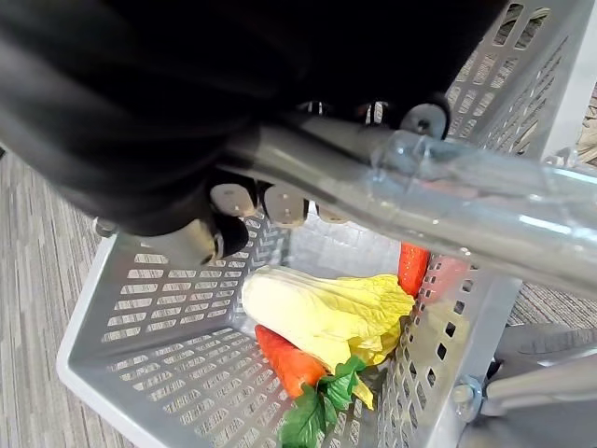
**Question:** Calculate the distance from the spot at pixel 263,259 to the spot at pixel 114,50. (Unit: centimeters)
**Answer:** 39.0 centimeters.

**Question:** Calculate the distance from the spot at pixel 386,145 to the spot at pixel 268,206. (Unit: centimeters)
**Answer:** 4.0 centimeters.

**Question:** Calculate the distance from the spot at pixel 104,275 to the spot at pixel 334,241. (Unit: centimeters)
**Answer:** 27.7 centimeters.

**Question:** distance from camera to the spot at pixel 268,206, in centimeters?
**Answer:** 9.1 centimeters.

